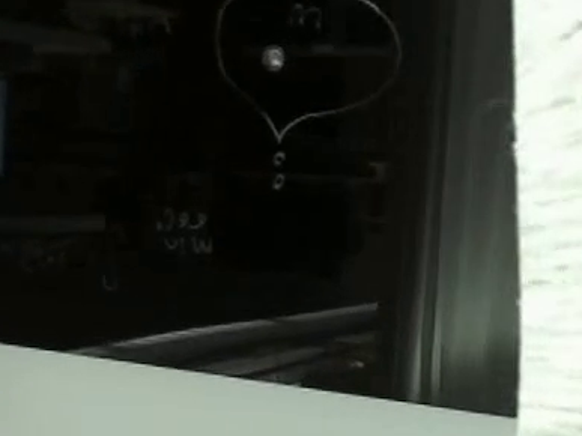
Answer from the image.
Prompt: Say the depth of the spot at [469, 298].
Response: Approx. 5.0 ft

Prompt: How far away from the viewer does the spot at [257, 333] sit?
Response: Approx. 5.5 ft

Prompt: Where along the depth axis is the spot at [62, 290], counting from the camera?
Response: Approx. 6.1 ft

Prompt: What is the depth value of the dark board seen at [229, 60]?
Response: Approx. 5.5 ft

Prompt: Could you estimate how far the spot at [218, 128] is from the camera?
Response: Approx. 5.6 ft

Prompt: Range to the spot at [357, 136]?
Response: Approx. 5.2 ft

